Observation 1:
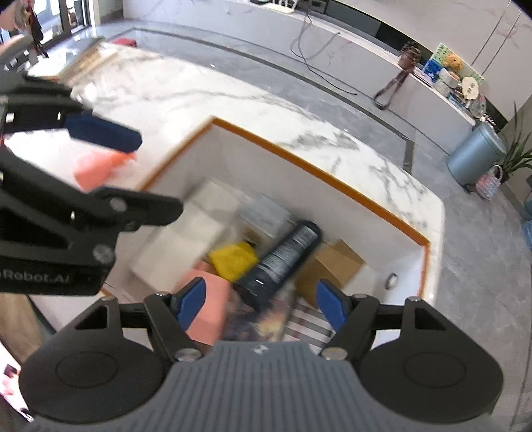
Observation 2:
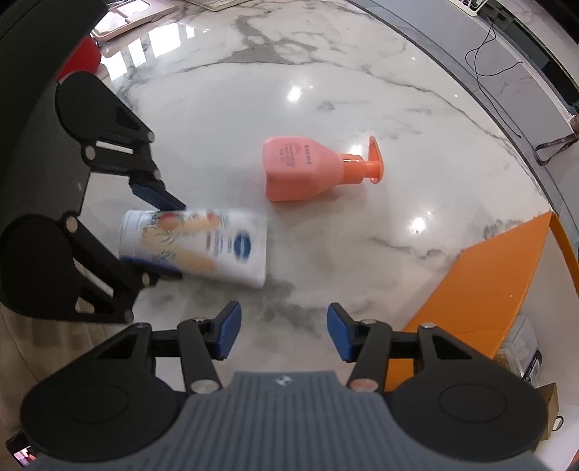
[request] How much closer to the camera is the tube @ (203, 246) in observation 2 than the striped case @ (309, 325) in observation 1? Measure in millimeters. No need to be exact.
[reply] 84 mm
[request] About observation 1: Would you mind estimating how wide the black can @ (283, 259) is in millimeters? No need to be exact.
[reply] about 41 mm
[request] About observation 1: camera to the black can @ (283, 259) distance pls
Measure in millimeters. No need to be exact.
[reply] about 266 mm
